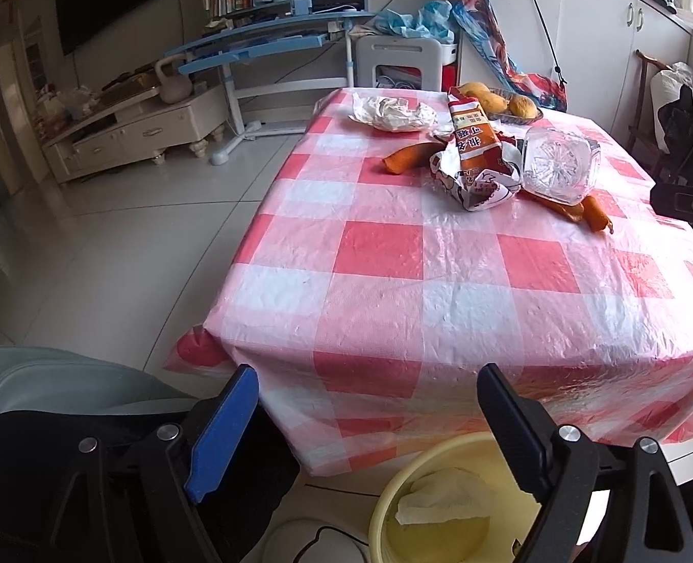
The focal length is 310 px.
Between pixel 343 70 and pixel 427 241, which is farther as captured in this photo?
pixel 343 70

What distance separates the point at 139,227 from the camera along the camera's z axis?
1.036 metres

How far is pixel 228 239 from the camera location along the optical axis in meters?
0.919

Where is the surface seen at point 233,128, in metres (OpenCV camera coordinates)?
(-0.579, -0.771, 1.388)

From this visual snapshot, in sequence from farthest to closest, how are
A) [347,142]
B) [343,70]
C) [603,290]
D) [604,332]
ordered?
[343,70]
[347,142]
[603,290]
[604,332]

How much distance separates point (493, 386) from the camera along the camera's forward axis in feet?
0.302

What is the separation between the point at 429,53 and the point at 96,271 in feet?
4.839

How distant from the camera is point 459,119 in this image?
24.8cm

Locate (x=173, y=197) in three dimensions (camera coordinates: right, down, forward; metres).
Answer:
(-0.725, -0.347, 1.140)

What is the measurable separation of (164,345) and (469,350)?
751 millimetres

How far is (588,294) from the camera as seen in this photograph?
0.168 m

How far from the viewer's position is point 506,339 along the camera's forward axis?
0.505 feet

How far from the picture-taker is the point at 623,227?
212mm

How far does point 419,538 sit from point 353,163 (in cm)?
53.2

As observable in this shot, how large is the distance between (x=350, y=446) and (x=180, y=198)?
119.6 cm

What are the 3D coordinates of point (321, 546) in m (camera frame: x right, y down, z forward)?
(-0.050, 0.444, 0.388)

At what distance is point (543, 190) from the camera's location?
20.4cm

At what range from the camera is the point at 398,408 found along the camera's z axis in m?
0.208

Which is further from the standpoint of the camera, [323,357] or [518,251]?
[518,251]

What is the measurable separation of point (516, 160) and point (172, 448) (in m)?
0.283

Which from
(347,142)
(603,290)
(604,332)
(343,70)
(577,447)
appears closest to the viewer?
(577,447)

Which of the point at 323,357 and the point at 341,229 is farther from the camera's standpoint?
the point at 341,229

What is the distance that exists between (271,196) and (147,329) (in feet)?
2.248
